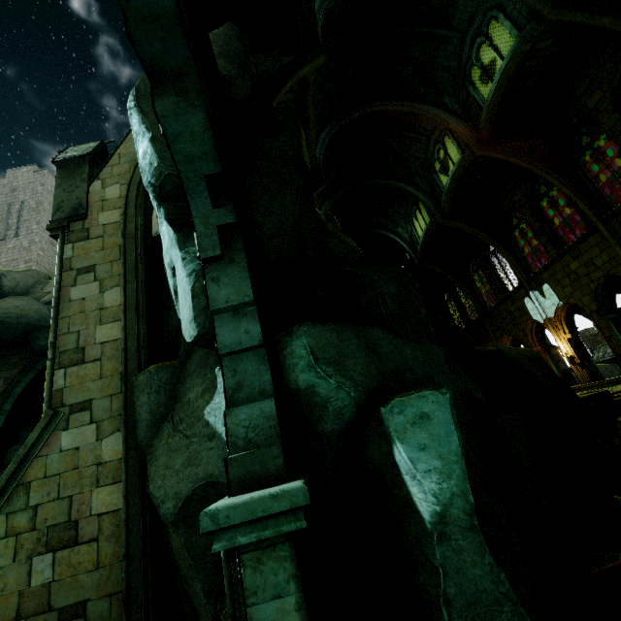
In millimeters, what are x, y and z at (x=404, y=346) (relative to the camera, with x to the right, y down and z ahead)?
(1369, 532, 4539)

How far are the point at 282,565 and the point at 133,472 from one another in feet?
14.6

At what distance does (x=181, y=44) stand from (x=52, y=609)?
8489mm

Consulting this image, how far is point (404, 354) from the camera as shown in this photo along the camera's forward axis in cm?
444

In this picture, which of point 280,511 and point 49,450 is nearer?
point 280,511

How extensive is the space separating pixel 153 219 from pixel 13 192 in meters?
12.6

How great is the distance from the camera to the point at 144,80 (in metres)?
5.29

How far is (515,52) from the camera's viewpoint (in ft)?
44.2

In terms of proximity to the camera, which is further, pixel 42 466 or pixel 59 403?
pixel 59 403

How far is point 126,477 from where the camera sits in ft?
18.6

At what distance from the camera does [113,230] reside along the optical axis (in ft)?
26.1

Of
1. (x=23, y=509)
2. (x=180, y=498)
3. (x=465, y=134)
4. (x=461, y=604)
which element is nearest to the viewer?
(x=461, y=604)

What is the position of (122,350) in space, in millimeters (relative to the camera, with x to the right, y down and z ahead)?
(-3990, 856, 6598)

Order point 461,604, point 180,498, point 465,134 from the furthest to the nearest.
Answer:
point 465,134
point 180,498
point 461,604

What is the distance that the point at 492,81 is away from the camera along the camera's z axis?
50.2 ft

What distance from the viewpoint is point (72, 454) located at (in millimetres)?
5945

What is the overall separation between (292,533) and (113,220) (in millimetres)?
8496

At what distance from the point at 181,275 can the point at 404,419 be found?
13.6 feet

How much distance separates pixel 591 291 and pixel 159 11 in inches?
817

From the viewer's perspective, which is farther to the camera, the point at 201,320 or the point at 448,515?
the point at 201,320

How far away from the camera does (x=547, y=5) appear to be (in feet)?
37.3

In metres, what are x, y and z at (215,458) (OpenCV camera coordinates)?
(-1.37, 2.14, 4.49)

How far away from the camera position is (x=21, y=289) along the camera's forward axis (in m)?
18.0
